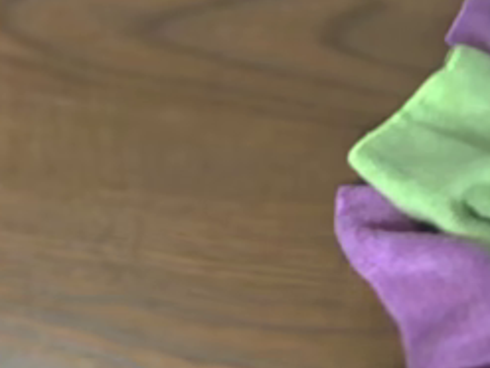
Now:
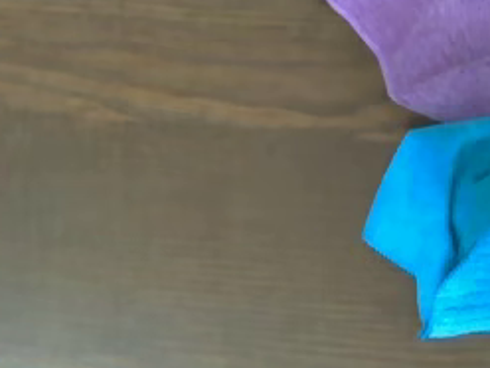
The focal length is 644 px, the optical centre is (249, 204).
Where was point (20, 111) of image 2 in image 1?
out of view
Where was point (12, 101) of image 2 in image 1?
[21, 360]
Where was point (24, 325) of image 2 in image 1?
out of view
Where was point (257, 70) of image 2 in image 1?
[276, 335]
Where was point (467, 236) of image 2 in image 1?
out of view
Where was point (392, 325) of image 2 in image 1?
out of view
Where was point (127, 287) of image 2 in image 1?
out of view
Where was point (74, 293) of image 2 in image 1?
out of view
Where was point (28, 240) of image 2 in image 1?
out of view
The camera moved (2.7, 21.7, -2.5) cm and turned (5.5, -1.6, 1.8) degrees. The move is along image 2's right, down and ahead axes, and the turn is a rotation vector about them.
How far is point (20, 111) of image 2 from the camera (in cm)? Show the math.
Same point in image 1: out of view, so can't triangulate
Depth ~ 43.6 cm
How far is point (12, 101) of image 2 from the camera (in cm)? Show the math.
Same point in image 1: (21, 360)
Lens distortion: small
Corrected for the turn = (21, 360) rotated by (-5.5, 1.6, -1.8) degrees = (41, 432)
Shift in y = 432 - 101 = 331 px
Pixels from centre = 432 - 204 = 228 px
Depth = (focal length * move down - pixels from centre * move ahead) / shift = (644 * 21.7 - 228 * (-2.5)) / 331 = (13974.8 - (-570)) / 331 = 14544.8 / 331 = 43.9 cm
